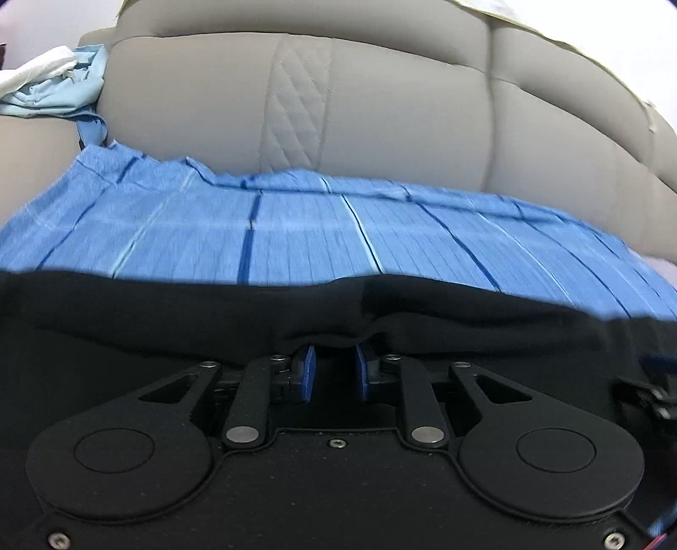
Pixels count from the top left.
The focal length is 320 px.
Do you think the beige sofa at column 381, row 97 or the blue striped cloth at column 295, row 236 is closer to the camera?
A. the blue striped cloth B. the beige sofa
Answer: A.
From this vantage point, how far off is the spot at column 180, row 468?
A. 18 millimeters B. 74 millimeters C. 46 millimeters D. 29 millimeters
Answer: C.
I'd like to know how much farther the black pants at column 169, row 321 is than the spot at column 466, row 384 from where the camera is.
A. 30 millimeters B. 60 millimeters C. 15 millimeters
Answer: B.
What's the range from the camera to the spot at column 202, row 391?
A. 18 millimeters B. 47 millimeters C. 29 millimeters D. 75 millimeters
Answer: D.
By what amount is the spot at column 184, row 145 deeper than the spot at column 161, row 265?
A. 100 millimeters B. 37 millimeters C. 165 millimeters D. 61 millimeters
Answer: C.
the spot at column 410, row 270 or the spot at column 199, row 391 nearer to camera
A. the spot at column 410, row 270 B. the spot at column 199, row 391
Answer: B.
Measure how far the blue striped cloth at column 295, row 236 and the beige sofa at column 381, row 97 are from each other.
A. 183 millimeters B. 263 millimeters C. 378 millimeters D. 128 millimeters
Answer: B.
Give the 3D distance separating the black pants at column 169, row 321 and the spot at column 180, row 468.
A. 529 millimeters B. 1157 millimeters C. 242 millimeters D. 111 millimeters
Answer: D.
